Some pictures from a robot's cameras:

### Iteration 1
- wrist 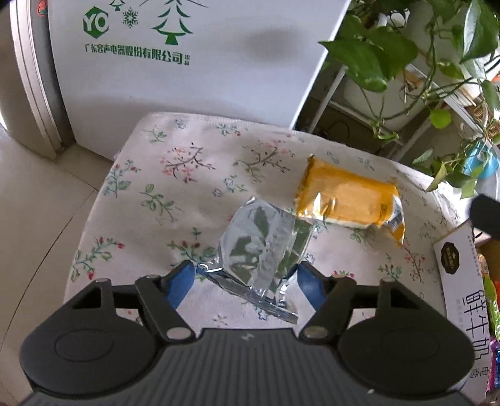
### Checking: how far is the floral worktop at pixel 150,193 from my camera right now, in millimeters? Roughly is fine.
195 mm.

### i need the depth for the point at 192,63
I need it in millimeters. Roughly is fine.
249 mm.


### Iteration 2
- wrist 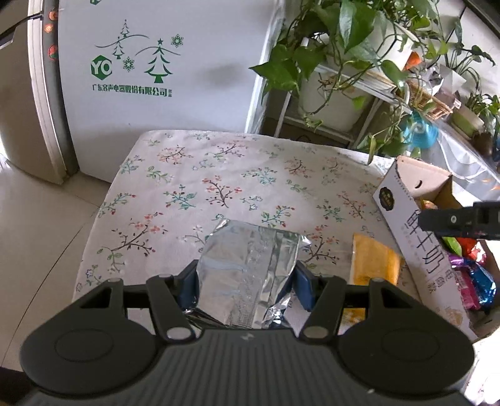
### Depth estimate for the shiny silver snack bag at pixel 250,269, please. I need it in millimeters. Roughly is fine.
129 mm.

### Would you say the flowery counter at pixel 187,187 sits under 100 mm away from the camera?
No.

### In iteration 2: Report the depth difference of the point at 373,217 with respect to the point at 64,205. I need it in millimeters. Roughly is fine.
-232 mm.

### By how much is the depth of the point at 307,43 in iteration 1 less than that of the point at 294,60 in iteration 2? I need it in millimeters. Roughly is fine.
134 mm.

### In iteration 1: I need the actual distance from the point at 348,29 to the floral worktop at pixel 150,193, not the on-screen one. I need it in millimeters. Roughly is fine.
299 mm.

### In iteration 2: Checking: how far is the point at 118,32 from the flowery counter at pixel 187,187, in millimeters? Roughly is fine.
356 mm.

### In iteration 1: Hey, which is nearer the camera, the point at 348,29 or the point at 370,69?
The point at 370,69.

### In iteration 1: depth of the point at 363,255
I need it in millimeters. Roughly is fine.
210 mm.

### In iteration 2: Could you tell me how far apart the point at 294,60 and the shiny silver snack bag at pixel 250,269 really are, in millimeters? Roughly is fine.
353 mm.

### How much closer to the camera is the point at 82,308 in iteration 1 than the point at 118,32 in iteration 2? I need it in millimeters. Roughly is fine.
231 mm.

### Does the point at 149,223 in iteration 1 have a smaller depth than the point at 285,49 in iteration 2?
Yes.

